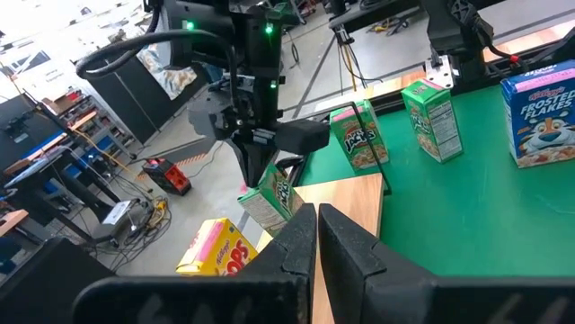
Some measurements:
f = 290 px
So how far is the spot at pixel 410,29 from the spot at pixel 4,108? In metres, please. I'd say 4.318 metres.
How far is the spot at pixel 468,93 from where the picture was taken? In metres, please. The camera is 0.585 metres from the spot at pixel 468,93.
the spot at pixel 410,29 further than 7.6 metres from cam no
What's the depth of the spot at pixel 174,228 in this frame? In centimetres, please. That's 255.3 centimetres.
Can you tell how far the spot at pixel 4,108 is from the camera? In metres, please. 2.703 metres, roughly.
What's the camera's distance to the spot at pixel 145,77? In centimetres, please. Roughly 533.6 centimetres from the viewpoint.
